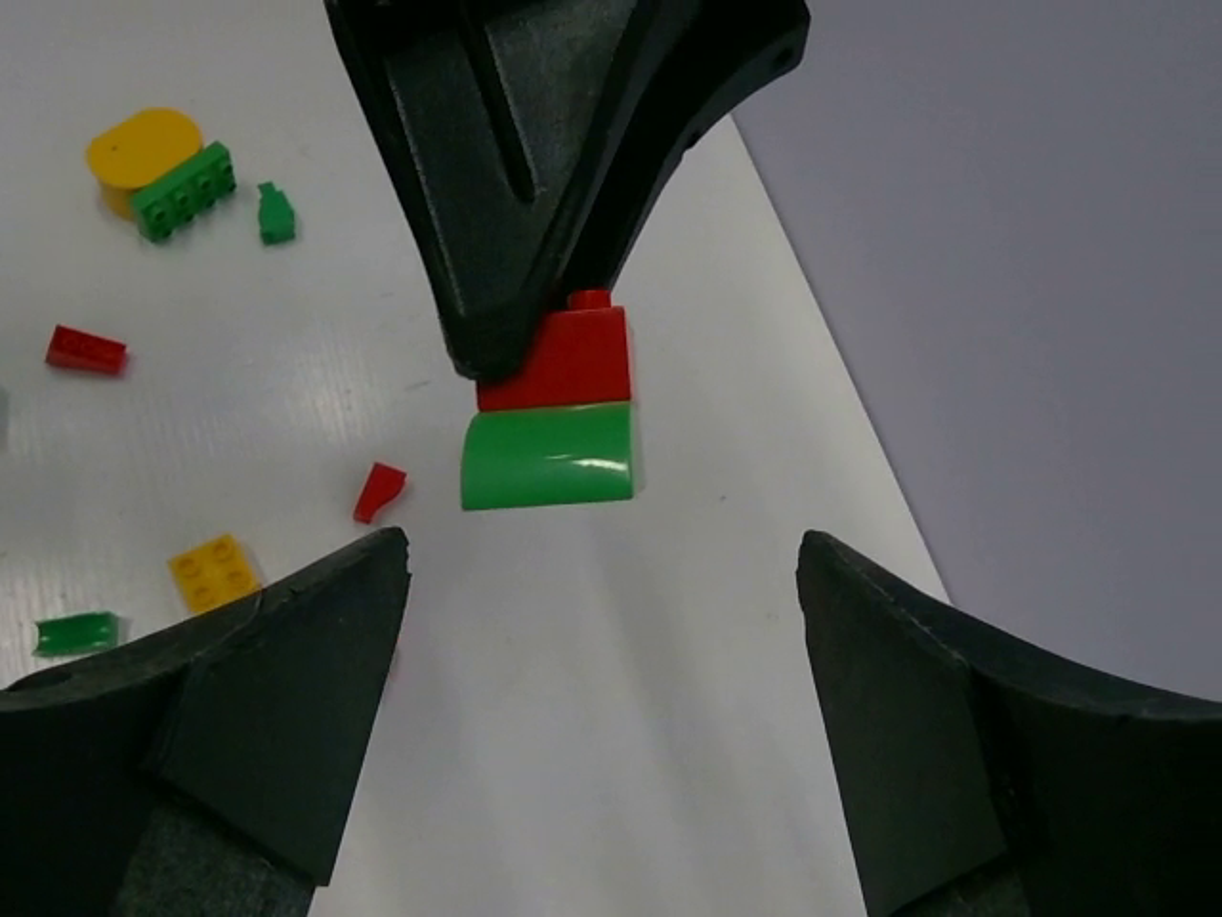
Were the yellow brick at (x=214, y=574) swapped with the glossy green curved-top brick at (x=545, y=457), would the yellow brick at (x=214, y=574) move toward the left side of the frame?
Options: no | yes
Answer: no
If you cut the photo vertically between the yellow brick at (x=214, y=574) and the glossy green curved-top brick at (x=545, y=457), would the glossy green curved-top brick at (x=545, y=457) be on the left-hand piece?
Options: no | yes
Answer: no
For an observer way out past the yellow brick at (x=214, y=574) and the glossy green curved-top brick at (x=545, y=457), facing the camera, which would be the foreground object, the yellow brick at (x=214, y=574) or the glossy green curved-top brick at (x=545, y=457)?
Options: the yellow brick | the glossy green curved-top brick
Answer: the yellow brick
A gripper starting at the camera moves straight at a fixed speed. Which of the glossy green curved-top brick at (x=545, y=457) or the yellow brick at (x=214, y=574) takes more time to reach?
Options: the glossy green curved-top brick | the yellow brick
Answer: the yellow brick
